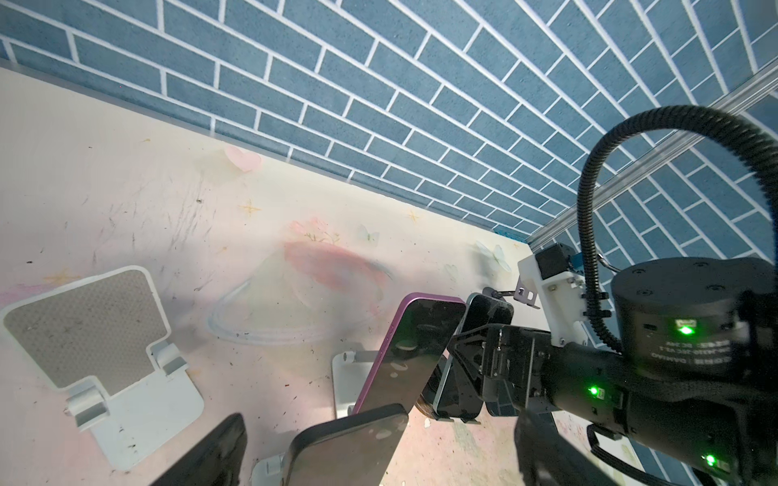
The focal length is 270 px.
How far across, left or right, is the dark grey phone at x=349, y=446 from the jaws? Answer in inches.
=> 0.6 inches left
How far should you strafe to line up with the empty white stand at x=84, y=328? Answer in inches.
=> 7.2 inches left
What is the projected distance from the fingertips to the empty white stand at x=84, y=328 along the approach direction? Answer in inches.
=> 2.7 inches
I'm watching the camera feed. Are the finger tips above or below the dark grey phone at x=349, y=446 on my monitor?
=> above
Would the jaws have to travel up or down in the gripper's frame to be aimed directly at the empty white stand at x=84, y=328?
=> down
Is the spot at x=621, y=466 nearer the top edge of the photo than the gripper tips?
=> no
